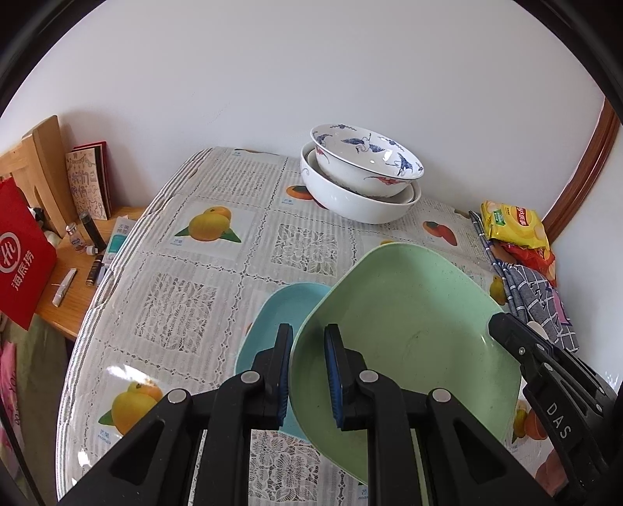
As for the light blue plate at (286,308) and the crane-patterned bowl at (366,160), the farther away is the crane-patterned bowl.
As for the larger white bowl at (358,206) and the pale green square plate at (413,323), the farther away is the larger white bowl.
As for point (271,306) and point (312,120), the farther away is point (312,120).
As for point (348,139) and point (300,317), the farther away is point (348,139).
